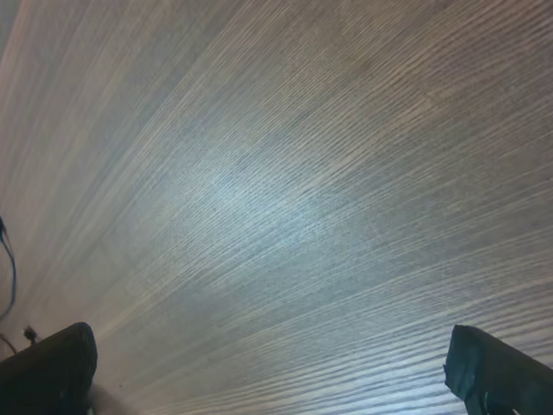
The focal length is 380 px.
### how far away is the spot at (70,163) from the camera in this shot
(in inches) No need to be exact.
18 in

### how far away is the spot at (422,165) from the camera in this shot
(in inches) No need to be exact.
10 in

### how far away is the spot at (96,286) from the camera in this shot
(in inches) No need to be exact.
20 in

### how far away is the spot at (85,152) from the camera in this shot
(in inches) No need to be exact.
17 in

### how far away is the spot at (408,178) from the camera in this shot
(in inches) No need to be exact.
10 in

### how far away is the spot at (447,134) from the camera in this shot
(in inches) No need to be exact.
9 in

